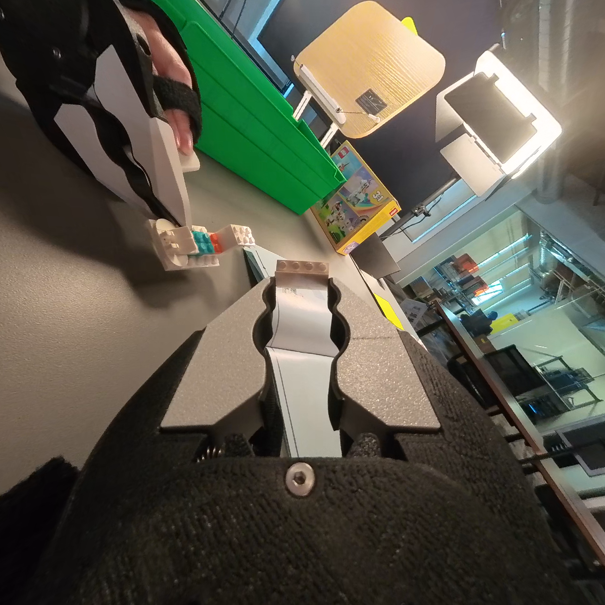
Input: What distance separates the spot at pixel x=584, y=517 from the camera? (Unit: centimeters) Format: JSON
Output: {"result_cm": 151.7}
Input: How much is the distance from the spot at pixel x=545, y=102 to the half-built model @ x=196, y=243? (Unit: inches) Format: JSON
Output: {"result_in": 25.2}
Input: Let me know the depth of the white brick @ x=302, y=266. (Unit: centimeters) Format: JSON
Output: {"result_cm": 14.9}
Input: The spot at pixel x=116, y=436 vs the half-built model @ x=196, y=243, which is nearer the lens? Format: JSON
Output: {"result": "spot at pixel x=116, y=436"}
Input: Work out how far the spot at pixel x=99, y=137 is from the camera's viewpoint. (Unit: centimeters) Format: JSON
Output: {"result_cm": 15.4}
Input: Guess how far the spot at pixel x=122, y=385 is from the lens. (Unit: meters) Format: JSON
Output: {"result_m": 0.120}
